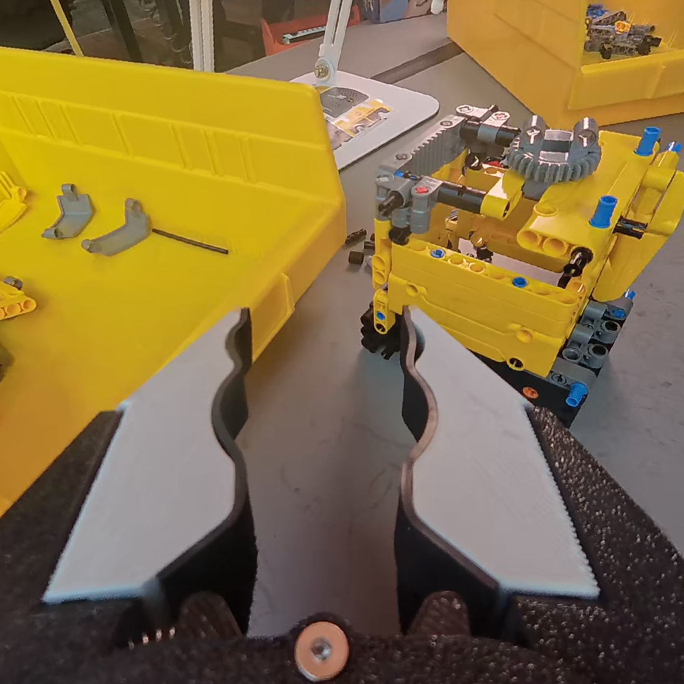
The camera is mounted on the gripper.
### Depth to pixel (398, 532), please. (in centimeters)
approx. 8.0 centimeters

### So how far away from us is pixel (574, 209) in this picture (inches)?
approx. 5.9 inches

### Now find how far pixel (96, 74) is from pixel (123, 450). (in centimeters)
approx. 27.1 centimeters

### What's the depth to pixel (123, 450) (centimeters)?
approx. 8.2 centimeters

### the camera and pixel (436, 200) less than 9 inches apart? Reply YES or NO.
YES

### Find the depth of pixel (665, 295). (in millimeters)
approx. 254 millimeters

